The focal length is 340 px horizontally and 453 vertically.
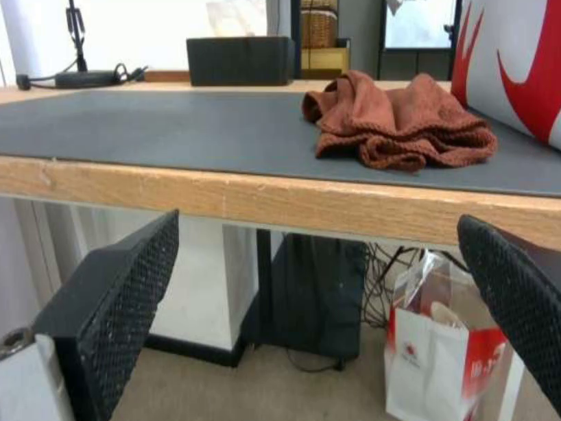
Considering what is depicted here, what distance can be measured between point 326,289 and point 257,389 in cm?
43.6

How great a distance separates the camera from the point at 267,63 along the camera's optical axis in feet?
2.41

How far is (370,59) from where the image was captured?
262.4 centimetres

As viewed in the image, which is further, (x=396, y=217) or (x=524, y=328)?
(x=396, y=217)

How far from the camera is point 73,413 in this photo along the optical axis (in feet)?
0.24

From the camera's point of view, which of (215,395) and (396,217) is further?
(215,395)

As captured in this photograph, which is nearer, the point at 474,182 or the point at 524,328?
the point at 524,328

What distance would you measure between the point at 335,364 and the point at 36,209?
102.5 centimetres

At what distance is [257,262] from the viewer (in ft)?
4.36

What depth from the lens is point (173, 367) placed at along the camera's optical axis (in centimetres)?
120.9

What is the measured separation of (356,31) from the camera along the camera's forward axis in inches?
101.90

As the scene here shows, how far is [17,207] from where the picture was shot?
40.67 inches

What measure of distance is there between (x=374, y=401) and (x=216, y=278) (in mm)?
582

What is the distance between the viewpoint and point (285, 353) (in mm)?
1207

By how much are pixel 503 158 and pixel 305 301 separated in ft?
3.74

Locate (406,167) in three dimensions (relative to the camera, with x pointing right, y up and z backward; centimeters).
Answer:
(8.1, 2.1, -21.2)

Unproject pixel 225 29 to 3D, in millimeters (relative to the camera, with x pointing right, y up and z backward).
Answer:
(-121, 303, -744)

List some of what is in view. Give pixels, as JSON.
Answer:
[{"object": "towel", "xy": [398, 121]}]
